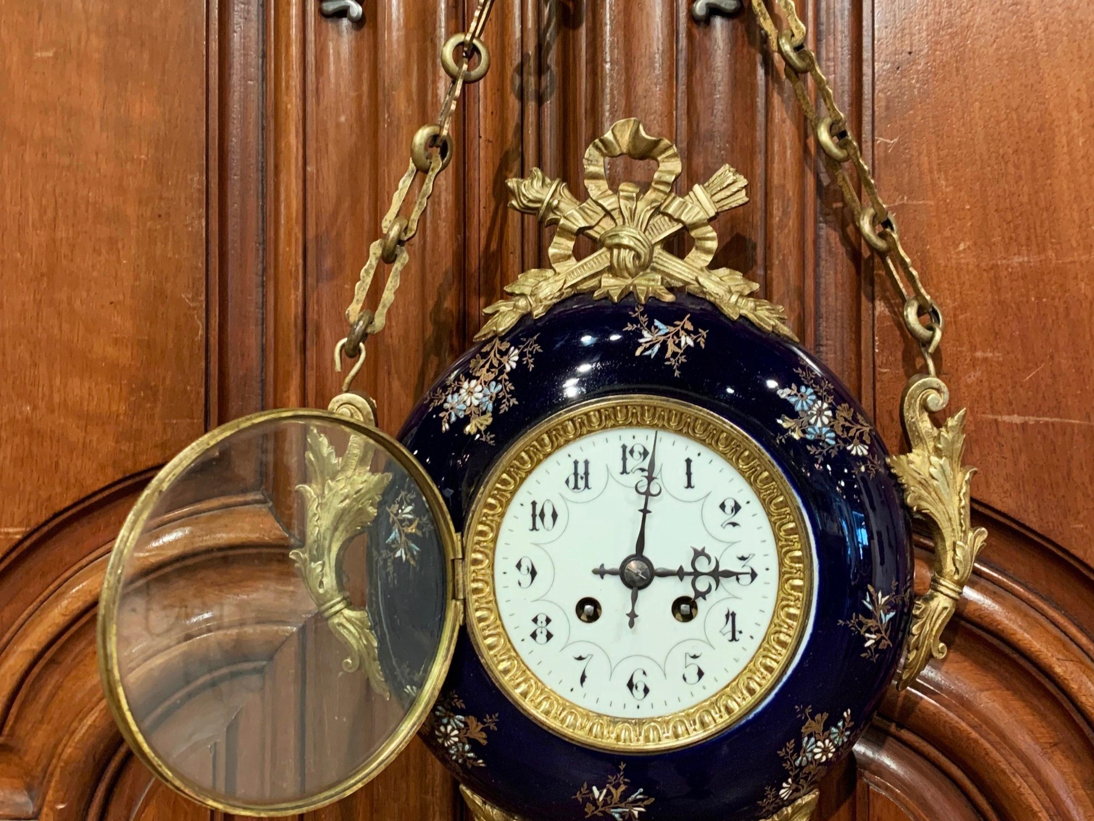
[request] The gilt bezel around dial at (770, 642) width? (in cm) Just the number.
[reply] 13.8
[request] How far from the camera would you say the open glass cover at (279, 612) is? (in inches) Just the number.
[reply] 26.8
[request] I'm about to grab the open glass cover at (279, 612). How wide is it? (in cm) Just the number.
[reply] 15.3
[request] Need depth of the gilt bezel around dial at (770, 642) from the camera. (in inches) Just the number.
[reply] 27.0
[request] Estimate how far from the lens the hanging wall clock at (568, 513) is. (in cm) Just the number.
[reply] 69.4
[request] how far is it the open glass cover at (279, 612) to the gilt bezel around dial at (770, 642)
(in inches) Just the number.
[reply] 7.4
